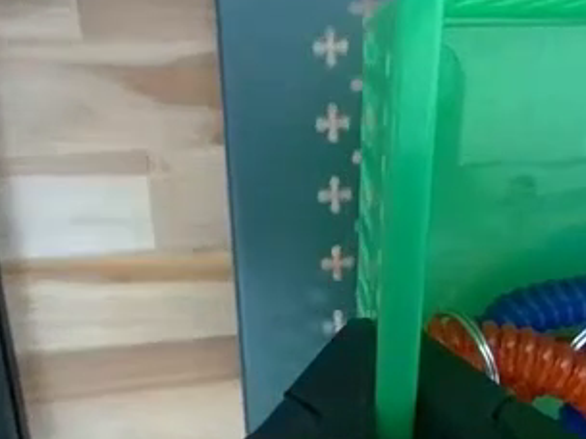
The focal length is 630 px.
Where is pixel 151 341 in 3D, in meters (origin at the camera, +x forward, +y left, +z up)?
(0.289, 0.065, -0.056)

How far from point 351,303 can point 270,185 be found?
0.034 meters

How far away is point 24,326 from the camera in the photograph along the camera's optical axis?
0.925 feet

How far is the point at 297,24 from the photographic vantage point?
130mm

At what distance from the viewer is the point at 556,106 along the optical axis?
17.6cm

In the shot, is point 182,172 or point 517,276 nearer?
point 517,276

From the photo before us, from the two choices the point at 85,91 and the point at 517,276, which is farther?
the point at 85,91

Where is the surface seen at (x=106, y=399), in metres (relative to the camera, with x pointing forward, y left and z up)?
(0.294, 0.087, -0.084)

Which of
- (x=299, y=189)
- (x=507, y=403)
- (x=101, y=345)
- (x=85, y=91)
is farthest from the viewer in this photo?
(x=101, y=345)

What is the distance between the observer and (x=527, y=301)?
6.80 inches

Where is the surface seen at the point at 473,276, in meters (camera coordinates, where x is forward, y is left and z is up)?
(0.185, -0.054, -0.017)

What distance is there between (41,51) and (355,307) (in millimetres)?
181

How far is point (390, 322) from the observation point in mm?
74

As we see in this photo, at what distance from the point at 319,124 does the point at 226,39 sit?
2.6 centimetres

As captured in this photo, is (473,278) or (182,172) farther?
(182,172)

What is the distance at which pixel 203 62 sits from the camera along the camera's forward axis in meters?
0.260

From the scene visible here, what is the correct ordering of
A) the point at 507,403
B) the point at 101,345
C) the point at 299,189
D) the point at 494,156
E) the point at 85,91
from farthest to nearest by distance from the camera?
the point at 101,345 → the point at 85,91 → the point at 494,156 → the point at 299,189 → the point at 507,403

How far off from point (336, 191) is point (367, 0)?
0.041 meters

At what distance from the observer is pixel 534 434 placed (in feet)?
0.209

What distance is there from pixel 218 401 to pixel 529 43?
0.214 m

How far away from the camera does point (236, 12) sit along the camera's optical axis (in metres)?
0.129

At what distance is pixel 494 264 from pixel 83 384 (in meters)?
0.200

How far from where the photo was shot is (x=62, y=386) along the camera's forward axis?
290 millimetres
